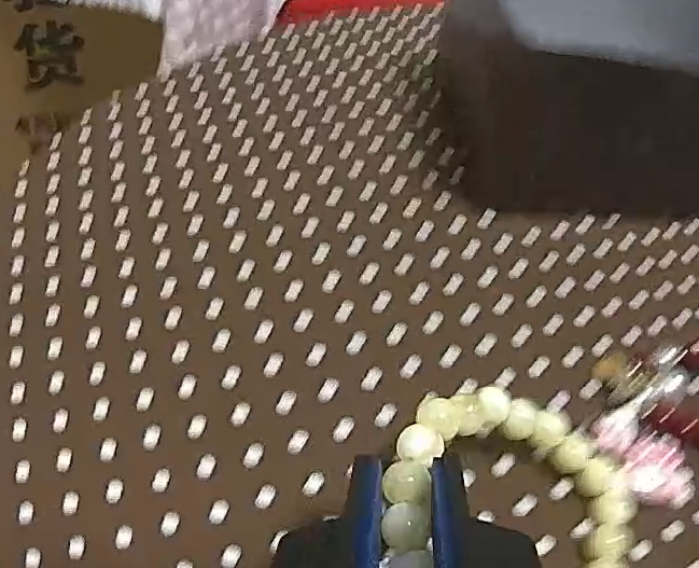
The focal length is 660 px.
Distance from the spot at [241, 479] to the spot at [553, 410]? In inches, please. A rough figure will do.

Between the spot at [553, 410] and the spot at [241, 479], the distance is 3 in.

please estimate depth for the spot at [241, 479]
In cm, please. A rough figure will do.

From where the picture was taken, the spot at [241, 479] is about 15 cm away.

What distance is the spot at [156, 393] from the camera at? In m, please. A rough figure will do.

The range from the camera to the spot at [156, 393] is 0.17 m.

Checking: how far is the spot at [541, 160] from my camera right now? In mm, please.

The distance between the lens and the spot at [541, 160] is 205 mm.

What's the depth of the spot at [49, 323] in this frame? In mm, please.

Seen from the camera, the spot at [49, 323] lies at a depth of 181 mm.

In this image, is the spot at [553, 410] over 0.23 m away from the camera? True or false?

false

